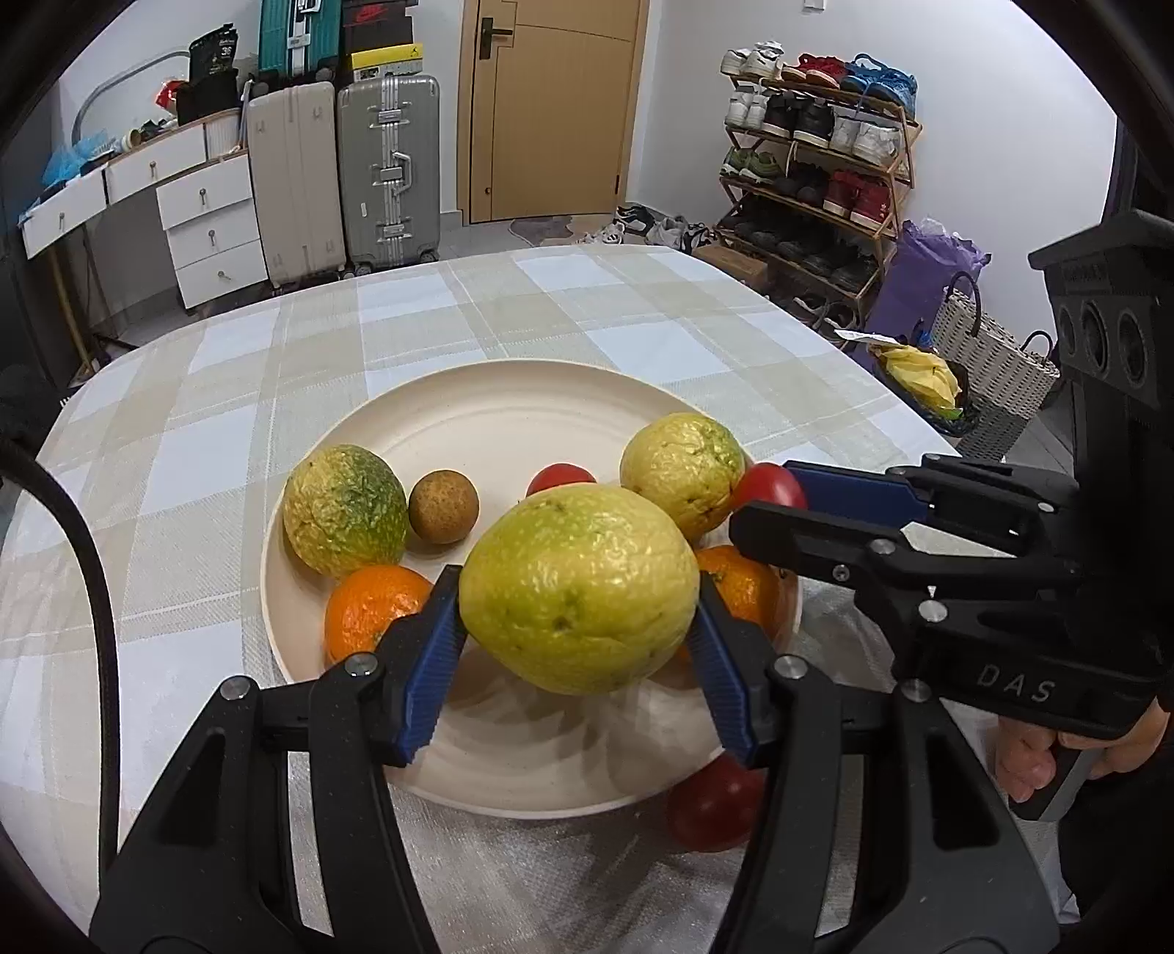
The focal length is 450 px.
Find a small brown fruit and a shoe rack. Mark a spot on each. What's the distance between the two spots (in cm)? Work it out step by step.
Small brown fruit: at (443, 507), depth ≈ 18.8 cm
Shoe rack: at (815, 169), depth ≈ 136.2 cm
Gap in the image plane ≈ 158.7 cm
Depth gap = 136.2 − 18.8 = 117.4 cm
Distance = √(gap in the image plane² + depth gap²) = √(158.7² + 117.4²) = 197.4 cm
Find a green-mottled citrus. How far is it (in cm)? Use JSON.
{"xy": [344, 511], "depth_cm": 15.5}
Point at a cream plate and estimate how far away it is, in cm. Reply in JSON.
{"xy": [513, 412], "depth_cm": 26.8}
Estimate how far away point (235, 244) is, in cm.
122.5
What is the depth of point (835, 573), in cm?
11.3
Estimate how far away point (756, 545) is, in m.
0.131
